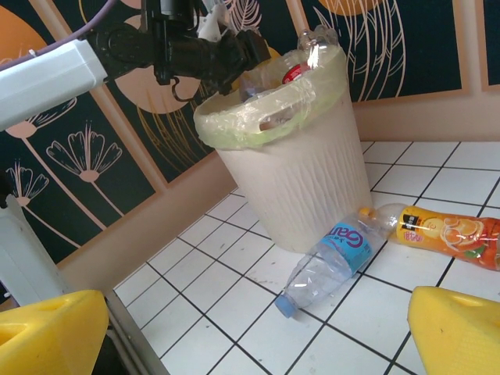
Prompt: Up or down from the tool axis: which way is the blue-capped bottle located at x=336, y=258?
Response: down

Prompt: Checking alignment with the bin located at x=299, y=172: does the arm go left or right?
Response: right

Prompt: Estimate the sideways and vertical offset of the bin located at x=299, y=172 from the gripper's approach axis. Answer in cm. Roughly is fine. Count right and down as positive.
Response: 7, 11

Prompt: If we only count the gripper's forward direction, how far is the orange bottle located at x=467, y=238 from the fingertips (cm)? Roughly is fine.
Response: 25

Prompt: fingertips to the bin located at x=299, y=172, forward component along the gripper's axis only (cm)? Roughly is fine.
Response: 36

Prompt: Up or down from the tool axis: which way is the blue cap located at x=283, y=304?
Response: down

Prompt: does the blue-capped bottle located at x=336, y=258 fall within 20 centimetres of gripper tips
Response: no

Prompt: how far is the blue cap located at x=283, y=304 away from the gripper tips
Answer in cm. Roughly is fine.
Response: 37

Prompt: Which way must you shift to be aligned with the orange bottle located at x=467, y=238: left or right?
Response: right

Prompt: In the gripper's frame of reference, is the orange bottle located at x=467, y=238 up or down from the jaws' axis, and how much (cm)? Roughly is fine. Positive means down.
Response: 15

